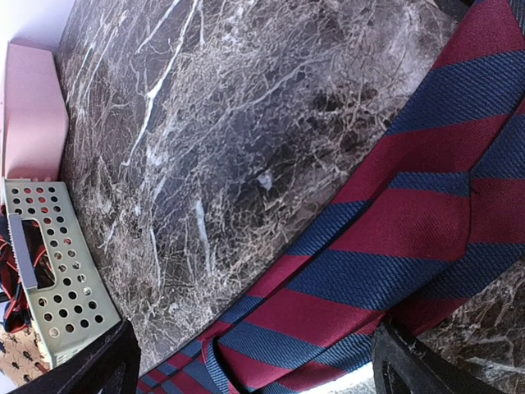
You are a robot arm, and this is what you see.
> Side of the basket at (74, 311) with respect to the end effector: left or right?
Left.
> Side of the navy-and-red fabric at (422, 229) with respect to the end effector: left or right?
Right.
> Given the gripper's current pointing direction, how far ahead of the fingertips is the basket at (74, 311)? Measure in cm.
8 cm.
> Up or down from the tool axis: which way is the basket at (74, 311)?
Down.
